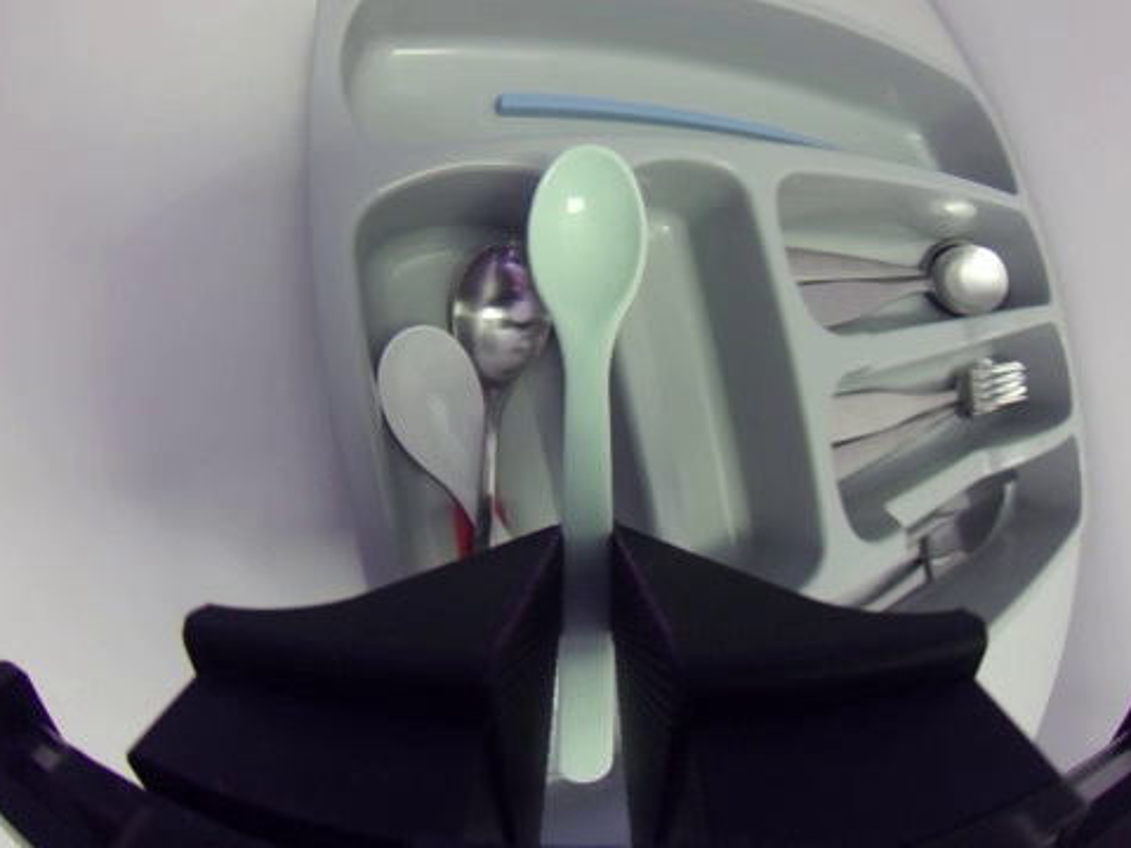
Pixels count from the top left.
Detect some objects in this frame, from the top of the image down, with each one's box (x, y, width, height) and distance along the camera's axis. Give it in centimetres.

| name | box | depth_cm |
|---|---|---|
| gray cutlery tray | [309, 0, 775, 645] | 16.4 |
| blue straw | [495, 92, 341, 59] | 16.2 |
| large metal spoon | [787, 240, 221, 87] | 23.6 |
| large metal spoon | [450, 243, 101, 308] | 14.3 |
| white plastic spoon | [377, 325, 106, 196] | 13.9 |
| metal fork | [832, 358, 195, 123] | 20.5 |

